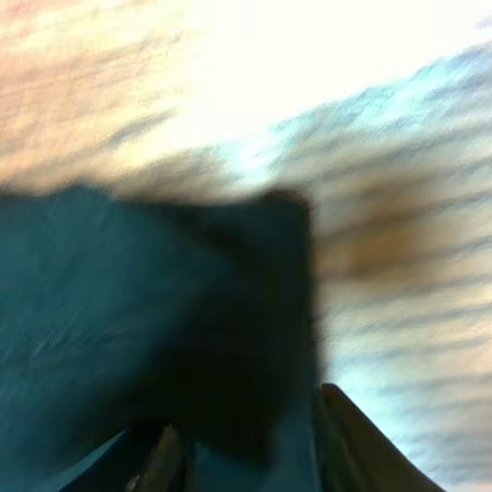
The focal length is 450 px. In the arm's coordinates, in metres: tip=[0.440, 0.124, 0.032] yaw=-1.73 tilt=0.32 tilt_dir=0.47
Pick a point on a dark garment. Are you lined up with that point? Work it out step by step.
Dark garment: at (38, 321)
Going straight down, the gripper lands at: (276, 339)
Gap right in the picture ≈ -0.080 m
Gap up in the picture ≈ -0.001 m
Picture right, in the arm's axes = (cos(yaw), sin(yaw)) = (cos(-1.73), sin(-1.73)) = (-0.159, -0.987)
Picture up, in the arm's axes = (-sin(yaw), cos(yaw)) = (0.987, -0.159)
Move = gap right · picture right + gap up · picture up = -0.080 · (-0.159, -0.987) + (-0.001) · (0.987, -0.159) = (0.012, 0.079) m
Target = tip + move = (0.440, 0.124) + (0.012, 0.079) = (0.452, 0.203) m
Distance to move = √(0.012² + 0.079²) = 0.080 m
Lined up (within 0.02 m)? 0.080 ≥ 0.02, so no
